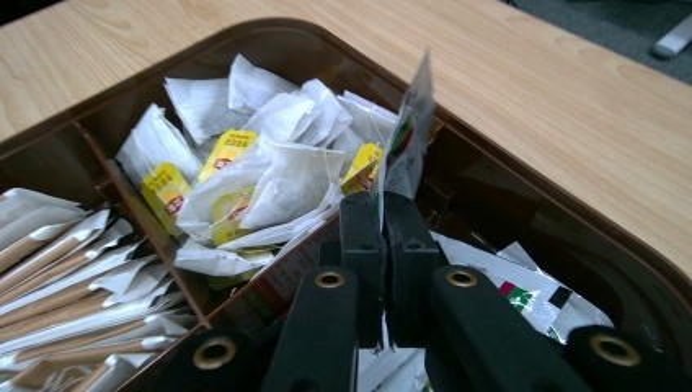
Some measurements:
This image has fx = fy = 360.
> If you measured straight from the surface at (456, 149) to the surface at (560, 18) with a ruler, what would you get?
151.8 centimeters
> Between the surface at (560, 18) and the surface at (449, 188), which is further from where the shot was taken?
the surface at (560, 18)
> i need the depth for the surface at (505, 229)
16.4 centimeters
